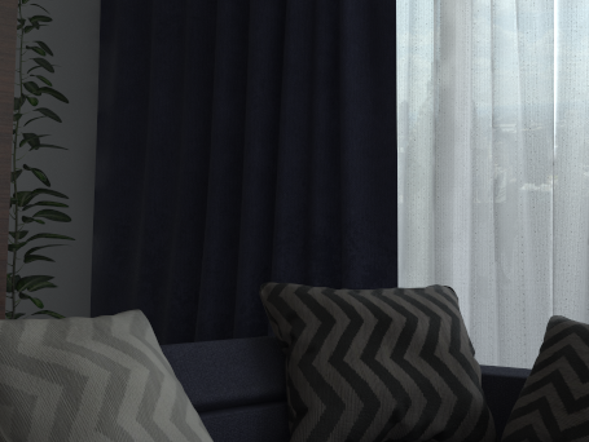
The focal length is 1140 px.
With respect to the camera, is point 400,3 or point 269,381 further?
point 400,3

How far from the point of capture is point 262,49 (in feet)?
14.5

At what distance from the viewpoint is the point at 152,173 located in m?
4.82

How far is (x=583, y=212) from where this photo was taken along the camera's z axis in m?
3.67

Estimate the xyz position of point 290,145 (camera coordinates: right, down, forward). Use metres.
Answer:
(-0.01, -0.29, 4.33)

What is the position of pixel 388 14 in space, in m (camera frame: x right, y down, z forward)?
(0.34, -0.75, 4.08)

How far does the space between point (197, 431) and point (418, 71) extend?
204 centimetres

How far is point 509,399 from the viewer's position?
3059 mm

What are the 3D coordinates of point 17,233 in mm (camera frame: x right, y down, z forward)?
(-972, 40, 4165)

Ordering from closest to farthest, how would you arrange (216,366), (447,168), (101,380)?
(101,380), (216,366), (447,168)

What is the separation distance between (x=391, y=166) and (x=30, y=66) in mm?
1684

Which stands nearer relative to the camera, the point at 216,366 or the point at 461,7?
the point at 216,366

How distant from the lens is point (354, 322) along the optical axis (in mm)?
2984

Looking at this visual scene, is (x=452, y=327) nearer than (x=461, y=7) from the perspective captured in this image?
Yes

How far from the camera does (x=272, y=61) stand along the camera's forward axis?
4.44 metres

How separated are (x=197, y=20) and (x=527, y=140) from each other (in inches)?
62.7

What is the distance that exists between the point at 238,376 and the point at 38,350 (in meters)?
0.73

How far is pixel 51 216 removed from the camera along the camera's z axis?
424cm

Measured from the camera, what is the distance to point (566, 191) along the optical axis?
3674 millimetres

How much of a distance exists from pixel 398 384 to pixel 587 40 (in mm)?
1446

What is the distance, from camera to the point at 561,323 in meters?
2.96

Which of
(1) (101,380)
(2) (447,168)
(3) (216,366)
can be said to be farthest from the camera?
(2) (447,168)

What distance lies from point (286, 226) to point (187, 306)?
65cm
